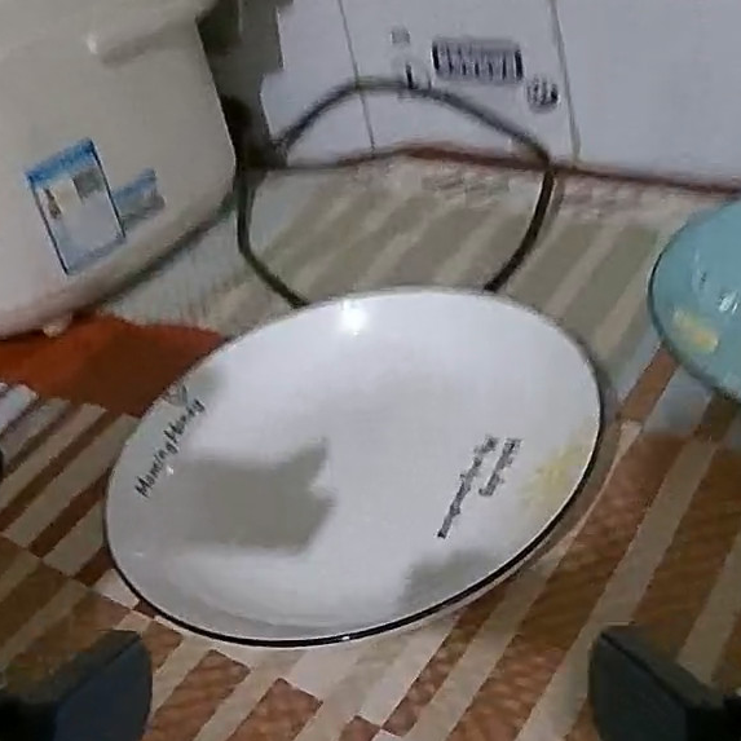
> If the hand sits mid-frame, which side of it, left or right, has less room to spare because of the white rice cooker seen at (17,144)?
left
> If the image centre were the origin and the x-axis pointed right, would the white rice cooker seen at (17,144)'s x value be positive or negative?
negative
